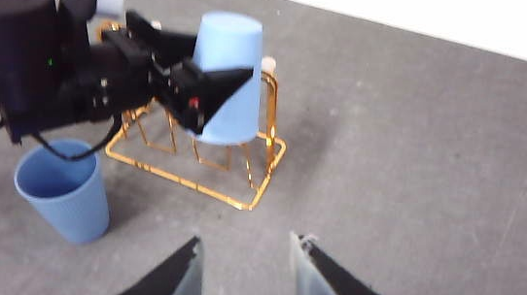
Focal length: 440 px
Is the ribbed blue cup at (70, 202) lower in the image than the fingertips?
no

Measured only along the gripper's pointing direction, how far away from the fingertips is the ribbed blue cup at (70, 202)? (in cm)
28.9 cm

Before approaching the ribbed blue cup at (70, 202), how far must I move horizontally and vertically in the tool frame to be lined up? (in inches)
left 7.2 in, down 4.8 in

